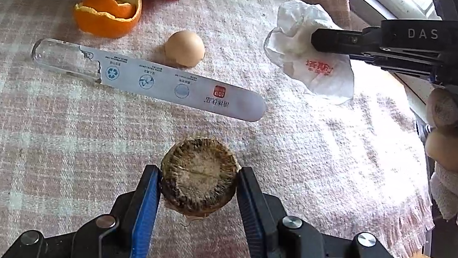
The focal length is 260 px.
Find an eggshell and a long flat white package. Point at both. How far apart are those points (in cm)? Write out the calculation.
Eggshell: at (184, 47), depth ≈ 24.4 cm
Long flat white package: at (154, 85), depth ≈ 21.8 cm
Difference in the image plane ≈ 4.6 cm
Depth difference = 24.4 − 21.8 = 2.6 cm
Distance = √(difference in the image plane² + depth difference²) = √(4.6² + 2.6²) = 5.3 cm
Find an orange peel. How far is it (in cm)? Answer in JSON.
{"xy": [108, 12], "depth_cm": 23.2}
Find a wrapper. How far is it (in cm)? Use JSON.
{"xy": [315, 64], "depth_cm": 18.3}
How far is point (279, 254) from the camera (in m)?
0.067
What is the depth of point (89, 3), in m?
0.229
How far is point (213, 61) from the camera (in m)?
0.274
